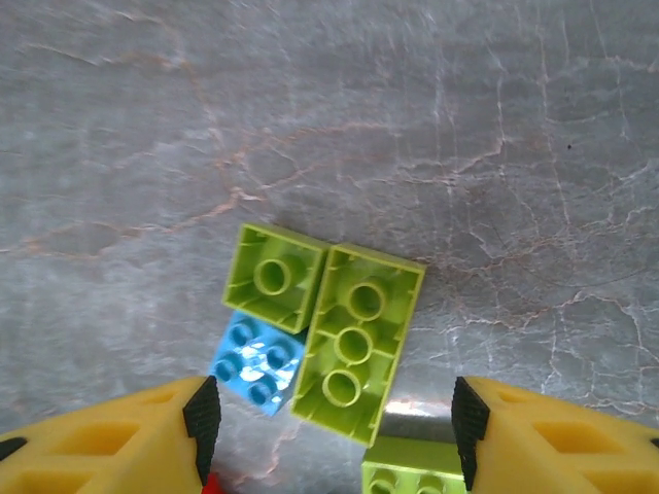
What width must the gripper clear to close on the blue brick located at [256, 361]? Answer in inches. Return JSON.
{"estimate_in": 1.3}
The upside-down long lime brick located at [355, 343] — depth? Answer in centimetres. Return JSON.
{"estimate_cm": 14.3}
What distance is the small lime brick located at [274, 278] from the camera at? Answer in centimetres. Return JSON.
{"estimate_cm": 15.0}
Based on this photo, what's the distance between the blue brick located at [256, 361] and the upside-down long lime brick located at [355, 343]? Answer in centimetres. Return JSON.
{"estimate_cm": 3.9}
